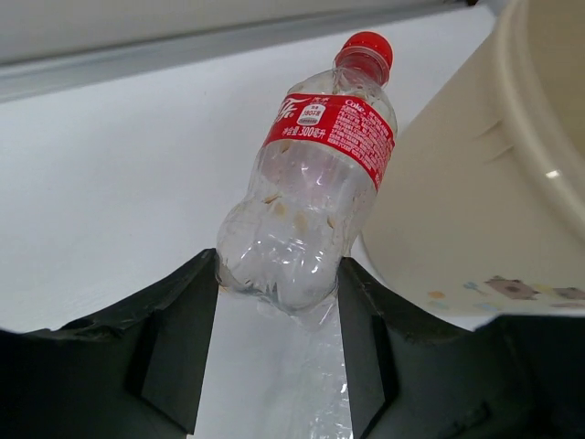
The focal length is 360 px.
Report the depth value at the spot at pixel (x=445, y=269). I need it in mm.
296

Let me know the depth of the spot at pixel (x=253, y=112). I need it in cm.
43

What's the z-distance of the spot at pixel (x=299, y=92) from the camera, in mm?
164

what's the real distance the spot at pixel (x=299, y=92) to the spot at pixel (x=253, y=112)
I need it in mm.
285

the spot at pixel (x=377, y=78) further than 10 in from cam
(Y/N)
N

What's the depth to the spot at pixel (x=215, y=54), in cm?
45

